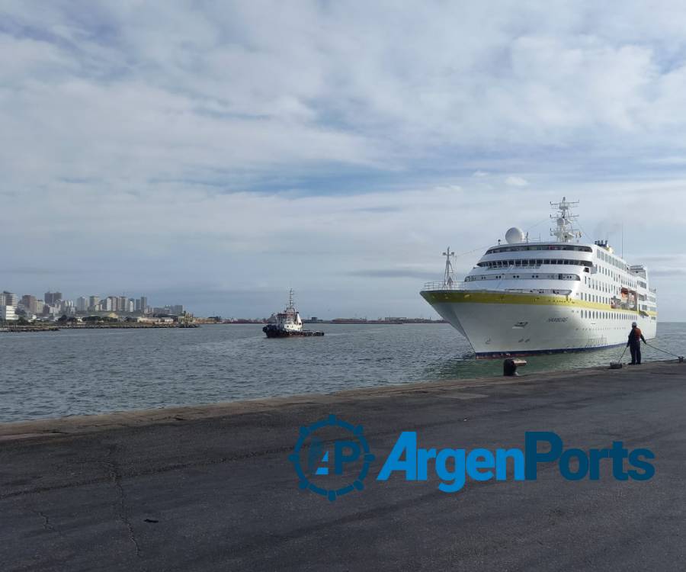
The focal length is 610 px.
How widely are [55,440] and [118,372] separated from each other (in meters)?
34.4

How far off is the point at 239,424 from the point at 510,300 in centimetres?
3422

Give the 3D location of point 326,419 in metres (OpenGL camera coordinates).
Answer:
(-0.28, -2.29, -10.43)

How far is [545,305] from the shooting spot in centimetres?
4312

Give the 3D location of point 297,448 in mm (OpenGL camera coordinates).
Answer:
(-605, -2160, -8125)

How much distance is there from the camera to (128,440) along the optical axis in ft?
27.4

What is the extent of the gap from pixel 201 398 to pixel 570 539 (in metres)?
23.8

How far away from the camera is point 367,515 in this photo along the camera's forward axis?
542cm

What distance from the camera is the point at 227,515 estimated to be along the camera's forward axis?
17.7ft

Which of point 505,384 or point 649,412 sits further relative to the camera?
point 505,384

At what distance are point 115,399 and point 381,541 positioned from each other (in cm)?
2522

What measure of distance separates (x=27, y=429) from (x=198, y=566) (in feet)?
19.7

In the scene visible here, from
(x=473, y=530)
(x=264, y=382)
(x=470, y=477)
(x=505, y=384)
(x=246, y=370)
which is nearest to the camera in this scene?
(x=473, y=530)

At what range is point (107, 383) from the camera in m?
34.0

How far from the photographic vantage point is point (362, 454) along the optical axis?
7801 mm

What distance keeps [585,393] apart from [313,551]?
462 inches

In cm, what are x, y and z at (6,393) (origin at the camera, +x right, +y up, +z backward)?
(-1646, -528, -2981)

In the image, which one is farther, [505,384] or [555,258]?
[555,258]

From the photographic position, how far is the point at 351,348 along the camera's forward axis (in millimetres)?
71625

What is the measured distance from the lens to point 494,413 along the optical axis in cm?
1116

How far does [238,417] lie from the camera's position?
10.5 metres

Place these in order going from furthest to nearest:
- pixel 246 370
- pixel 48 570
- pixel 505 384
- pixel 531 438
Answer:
1. pixel 246 370
2. pixel 505 384
3. pixel 531 438
4. pixel 48 570

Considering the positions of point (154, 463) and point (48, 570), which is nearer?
point (48, 570)
